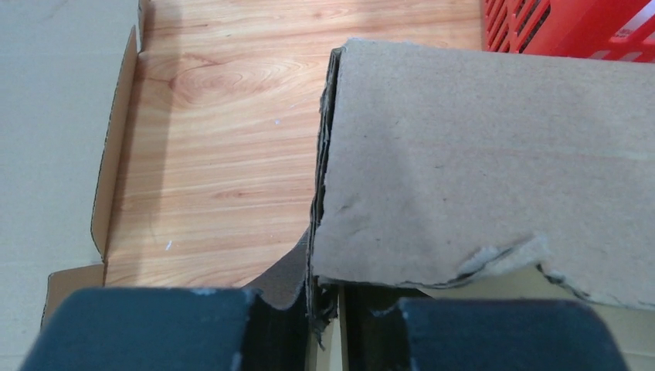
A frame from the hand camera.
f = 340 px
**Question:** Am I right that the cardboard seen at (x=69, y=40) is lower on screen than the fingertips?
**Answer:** no

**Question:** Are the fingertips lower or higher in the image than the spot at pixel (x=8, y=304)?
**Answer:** higher

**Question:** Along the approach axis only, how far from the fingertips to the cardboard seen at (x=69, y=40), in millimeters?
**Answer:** 212

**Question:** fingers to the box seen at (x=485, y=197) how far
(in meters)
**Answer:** 0.076

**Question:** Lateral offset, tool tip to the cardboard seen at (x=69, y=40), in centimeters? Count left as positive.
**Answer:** 24.0

